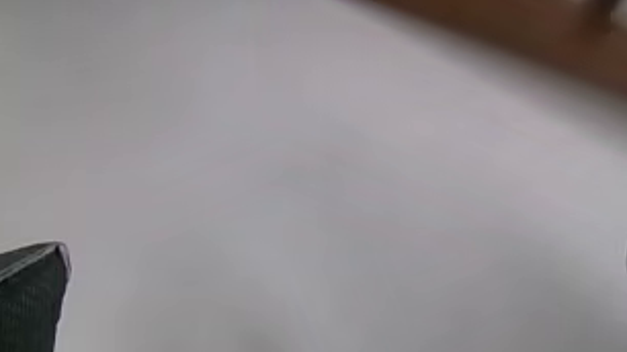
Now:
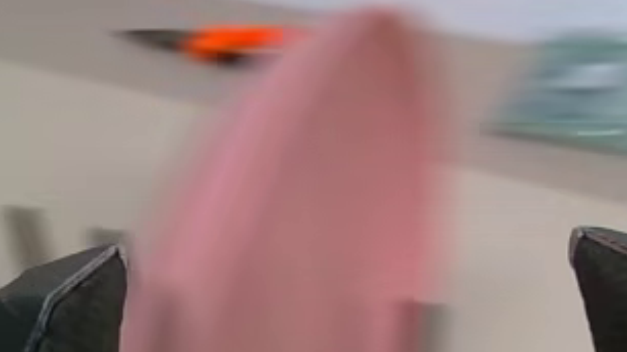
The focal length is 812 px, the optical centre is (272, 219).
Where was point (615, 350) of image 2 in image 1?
on the gripper
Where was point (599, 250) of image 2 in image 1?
on the gripper
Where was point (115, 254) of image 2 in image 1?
on the gripper
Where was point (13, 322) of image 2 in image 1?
on the gripper
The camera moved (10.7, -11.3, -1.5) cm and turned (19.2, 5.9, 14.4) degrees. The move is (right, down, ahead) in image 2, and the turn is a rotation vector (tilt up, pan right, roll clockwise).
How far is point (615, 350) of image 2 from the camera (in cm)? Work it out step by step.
Same point in image 1: it moves with the camera, so can't triangulate
Estimated depth: about 9.3 cm
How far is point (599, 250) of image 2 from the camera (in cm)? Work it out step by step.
Same point in image 1: it moves with the camera, so can't triangulate
Estimated depth: about 9.6 cm
